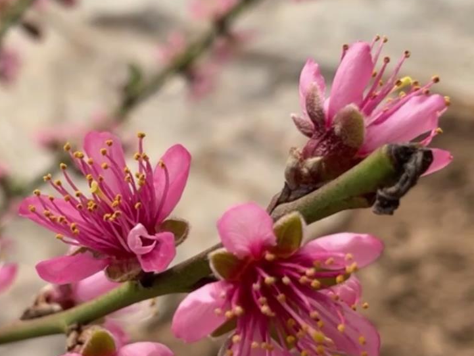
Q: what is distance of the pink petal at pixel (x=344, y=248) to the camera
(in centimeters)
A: ~16.7 cm
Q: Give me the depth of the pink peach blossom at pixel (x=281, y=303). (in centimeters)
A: ~17.6 cm
